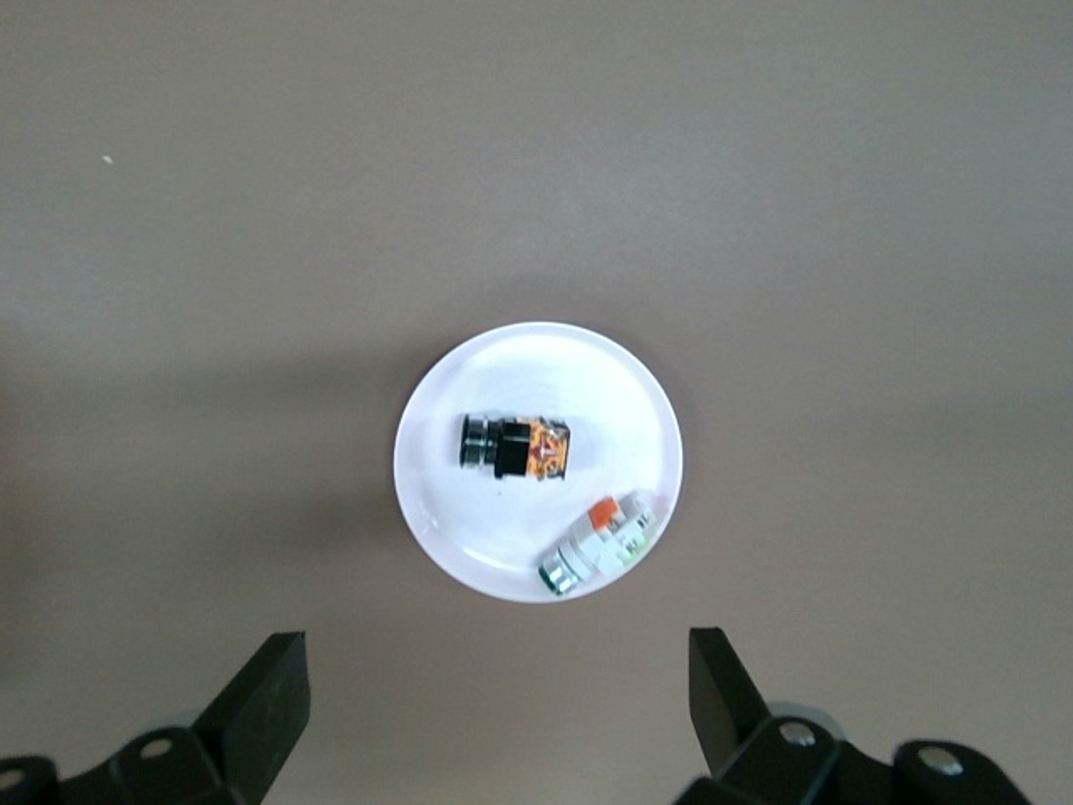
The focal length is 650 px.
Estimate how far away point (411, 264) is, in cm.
40.4
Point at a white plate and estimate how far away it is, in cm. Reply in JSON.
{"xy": [490, 529], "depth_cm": 43.6}
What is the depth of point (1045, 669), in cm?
48.2
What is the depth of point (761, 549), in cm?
45.2
